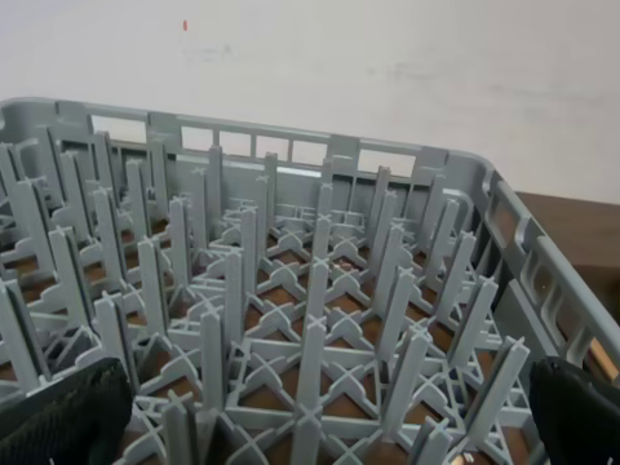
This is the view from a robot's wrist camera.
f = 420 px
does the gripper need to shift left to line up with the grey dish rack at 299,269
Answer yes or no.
Yes
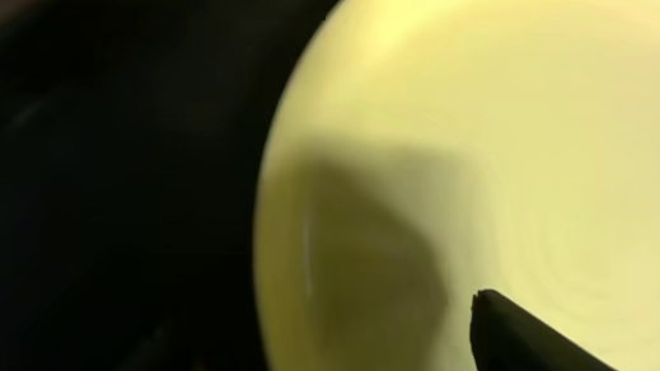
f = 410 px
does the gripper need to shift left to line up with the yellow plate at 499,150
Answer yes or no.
No
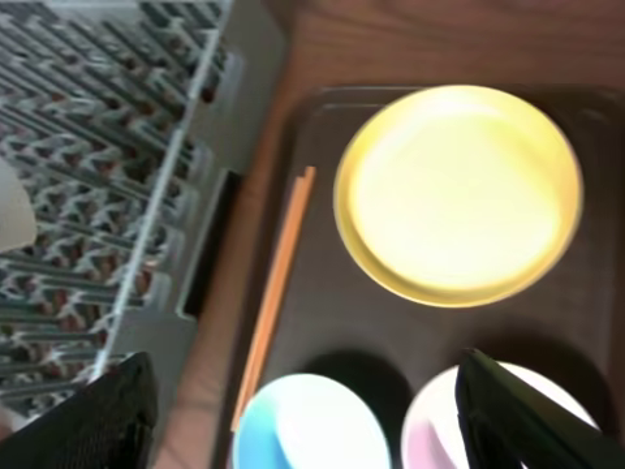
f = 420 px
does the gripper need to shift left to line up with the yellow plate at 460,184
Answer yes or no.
No
